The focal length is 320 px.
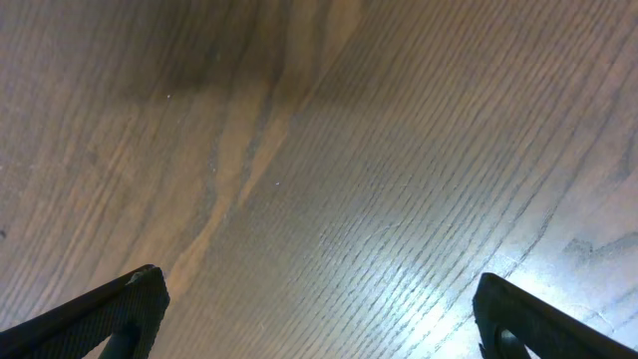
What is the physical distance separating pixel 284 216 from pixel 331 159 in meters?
0.05

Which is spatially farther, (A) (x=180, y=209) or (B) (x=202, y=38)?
(A) (x=180, y=209)

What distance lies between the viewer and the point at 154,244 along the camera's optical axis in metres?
0.22

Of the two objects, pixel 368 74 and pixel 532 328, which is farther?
pixel 368 74

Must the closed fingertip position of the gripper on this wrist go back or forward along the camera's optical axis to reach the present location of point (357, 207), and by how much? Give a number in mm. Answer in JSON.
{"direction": "forward", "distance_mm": 110}

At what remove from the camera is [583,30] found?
0.18 meters

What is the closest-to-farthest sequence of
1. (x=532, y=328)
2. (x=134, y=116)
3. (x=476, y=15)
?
(x=532, y=328)
(x=476, y=15)
(x=134, y=116)

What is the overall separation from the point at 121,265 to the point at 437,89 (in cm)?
24.2

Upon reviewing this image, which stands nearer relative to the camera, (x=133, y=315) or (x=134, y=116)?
(x=133, y=315)

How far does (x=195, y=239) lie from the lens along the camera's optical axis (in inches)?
8.64

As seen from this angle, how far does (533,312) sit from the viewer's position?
7.0cm

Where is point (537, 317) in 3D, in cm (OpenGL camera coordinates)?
(4.8, -3.0, -6.9)

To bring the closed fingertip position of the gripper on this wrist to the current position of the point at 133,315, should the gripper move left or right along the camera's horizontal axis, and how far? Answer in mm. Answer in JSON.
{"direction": "left", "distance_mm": 46}

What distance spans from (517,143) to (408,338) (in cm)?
14.4

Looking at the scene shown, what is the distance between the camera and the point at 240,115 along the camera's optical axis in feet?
0.66

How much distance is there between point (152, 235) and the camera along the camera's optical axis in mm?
222

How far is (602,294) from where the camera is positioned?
0.657ft

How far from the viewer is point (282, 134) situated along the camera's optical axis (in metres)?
0.20

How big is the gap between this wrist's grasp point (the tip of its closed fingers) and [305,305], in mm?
136

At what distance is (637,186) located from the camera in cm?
18.8

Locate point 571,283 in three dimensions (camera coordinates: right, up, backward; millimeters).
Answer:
(160, -66, -201)

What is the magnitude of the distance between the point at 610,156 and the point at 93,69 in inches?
12.60

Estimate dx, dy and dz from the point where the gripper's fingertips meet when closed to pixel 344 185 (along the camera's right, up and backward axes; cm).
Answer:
(1.8, 3.0, -10.9)

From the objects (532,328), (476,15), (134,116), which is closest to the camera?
(532,328)

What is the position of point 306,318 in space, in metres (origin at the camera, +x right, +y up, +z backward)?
(-0.007, -0.096, -0.221)

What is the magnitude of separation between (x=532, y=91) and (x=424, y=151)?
0.227ft

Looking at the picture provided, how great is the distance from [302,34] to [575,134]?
170mm
